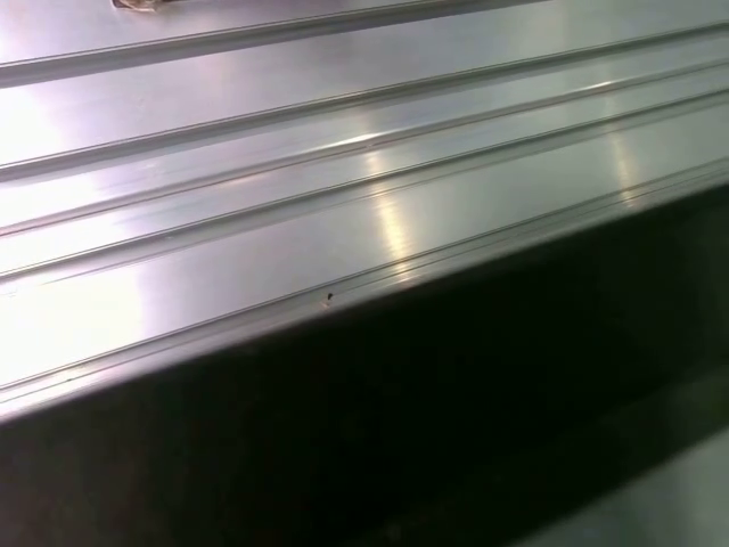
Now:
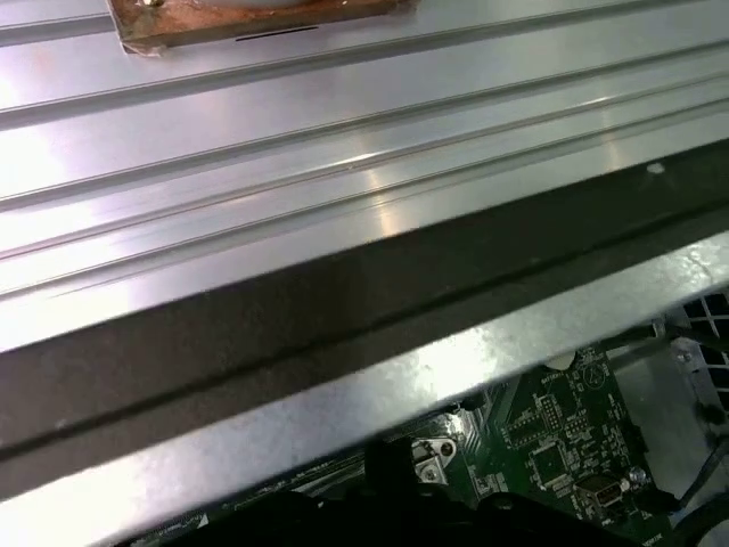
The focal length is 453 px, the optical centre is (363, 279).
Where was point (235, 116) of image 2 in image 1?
[240, 83]
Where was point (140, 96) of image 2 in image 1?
[132, 57]
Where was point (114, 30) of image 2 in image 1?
out of view
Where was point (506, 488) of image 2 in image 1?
hidden
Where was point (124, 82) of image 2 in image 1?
[113, 40]
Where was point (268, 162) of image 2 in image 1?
[278, 136]
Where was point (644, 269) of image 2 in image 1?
out of view
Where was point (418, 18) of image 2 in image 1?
out of view
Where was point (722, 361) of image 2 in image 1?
out of view
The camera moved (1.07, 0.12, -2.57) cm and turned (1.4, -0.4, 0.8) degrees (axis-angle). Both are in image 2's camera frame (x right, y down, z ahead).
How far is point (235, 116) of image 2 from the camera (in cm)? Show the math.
In image 1: (240, 83)
Lens distortion: small
Without the rotation = (240, 83) rotated by (-1.4, 0.4, -0.8) degrees = (242, 98)
Shift in y = 98 - 116 = -18 px
Pixels from centre = 98 - 279 = -181 px
Depth = (focal length * move down - pixels from centre * move ahead) / shift = (453 * 0.12 - (-181) * (-2.57)) / (-18) = (54.36 - 465.17) / (-18) = -410.81 / (-18) = 22.8 cm
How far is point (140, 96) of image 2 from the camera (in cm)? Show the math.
In image 1: (132, 57)
Lens distortion: small
Without the rotation = (132, 57) rotated by (-1.4, 0.4, -0.8) degrees = (136, 74)
Shift in y = 74 - 96 = -22 px
Pixels from centre = 74 - 279 = -205 px
Depth = (focal length * move down - pixels from centre * move ahead) / shift = (453 * 0.12 - (-205) * (-2.57)) / (-22) = (54.36 - 526.85) / (-22) = -472.49 / (-22) = 21.5 cm
